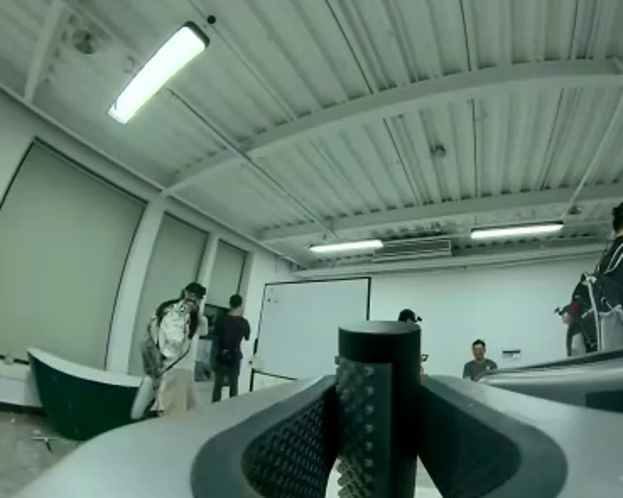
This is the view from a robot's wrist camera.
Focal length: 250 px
Question: How much farther into the scene does pixel <200, 149> lie than pixel <272, 44>?
Answer: 166 cm.

Question: What is the depth value of pixel <556, 291>?
Answer: 401 cm.

Question: camera to pixel <205, 64> longer than camera to pixel <281, 264>? Yes or no?
Answer: No.

Question: Is pixel <346, 223> out past 250 cm from the camera? Yes or no?
Answer: Yes.

Question: What is the depth value of pixel <530, 134>?
Answer: 250 cm.

Question: Estimate the real-world distance between pixel <281, 264> and pixel <272, 44>.
Answer: 506 cm.

